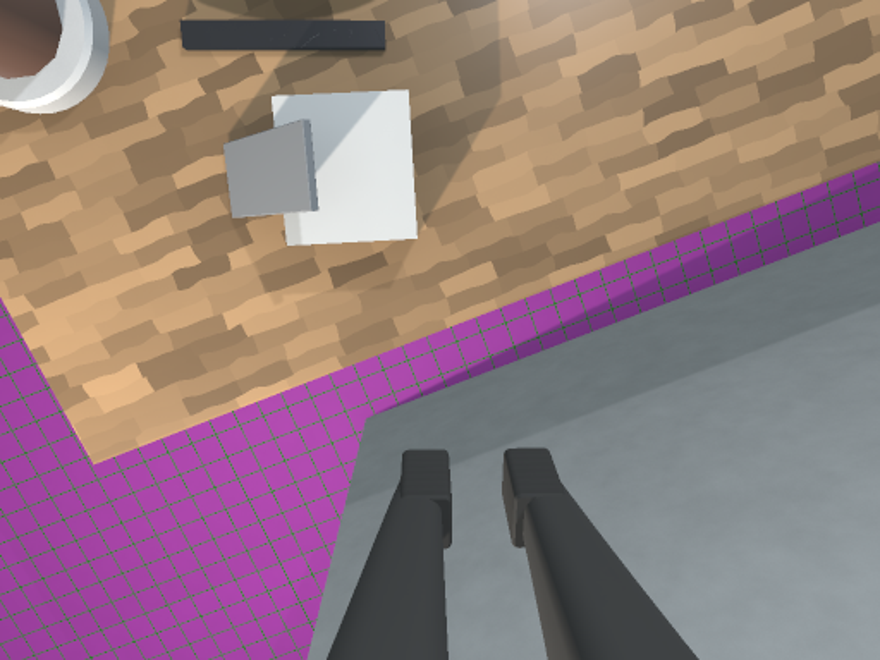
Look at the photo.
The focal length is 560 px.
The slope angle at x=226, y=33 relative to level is 0 degrees.
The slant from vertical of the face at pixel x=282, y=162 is 41 degrees.
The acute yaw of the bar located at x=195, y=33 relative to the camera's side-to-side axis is 1 degree.
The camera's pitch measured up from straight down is 12 degrees.
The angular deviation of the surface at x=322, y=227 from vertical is 90 degrees.
